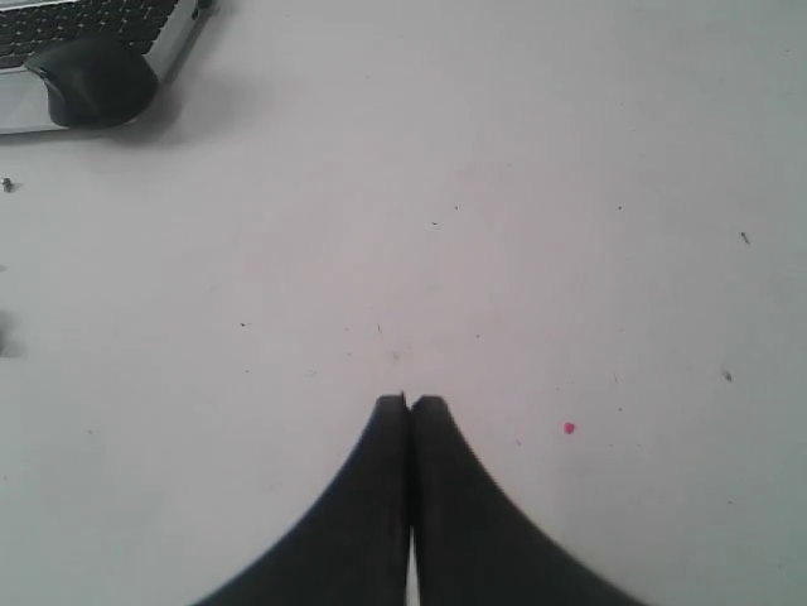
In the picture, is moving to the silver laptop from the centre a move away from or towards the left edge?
towards
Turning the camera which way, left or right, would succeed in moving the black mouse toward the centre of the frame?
left
